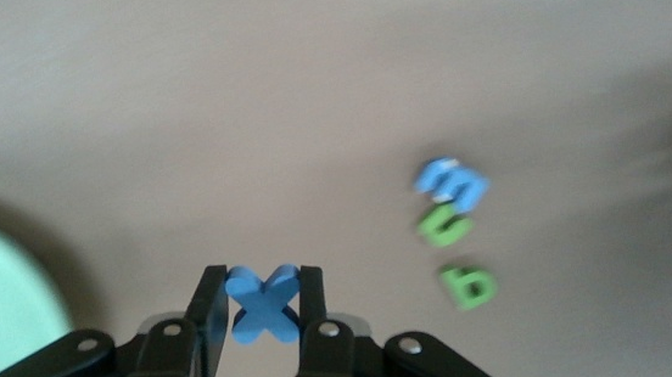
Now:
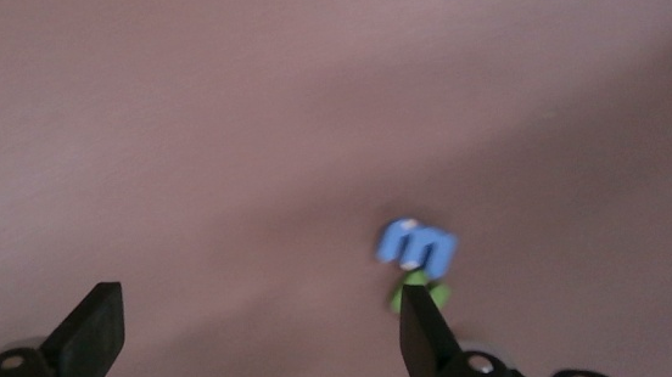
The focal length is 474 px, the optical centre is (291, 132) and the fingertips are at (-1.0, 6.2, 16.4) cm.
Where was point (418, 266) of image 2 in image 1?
[449, 199]
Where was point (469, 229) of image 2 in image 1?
[502, 176]
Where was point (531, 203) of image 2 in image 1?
[562, 165]
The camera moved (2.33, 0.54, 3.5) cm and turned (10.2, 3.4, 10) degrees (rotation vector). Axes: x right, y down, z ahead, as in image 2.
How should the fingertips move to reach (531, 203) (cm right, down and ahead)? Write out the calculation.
Match in image 1: (562, 165)
Lens distortion: small
Corrected for the turn = (562, 165) rotated by (-10.2, -3.4, -10) degrees = (540, 204)
Disparity in x = 540 - 531 = 9 px, too small to triangulate
Depth ~ 26.0 cm
Right of the camera = (x - centre x) * depth / focal length = (531 - 291) * 26.0 / 474 = 13.2 cm
Down from the camera = (y - centre y) * depth / focal length = (203 - 132) * 26.0 / 474 = 3.9 cm
From the fingertips = (right, down, depth) - fingertips = (13.2, 3.9, 26.0) - (-1.0, 6.2, 16.4) = (14.2, -2.3, 9.6) cm
Between the fingers? no
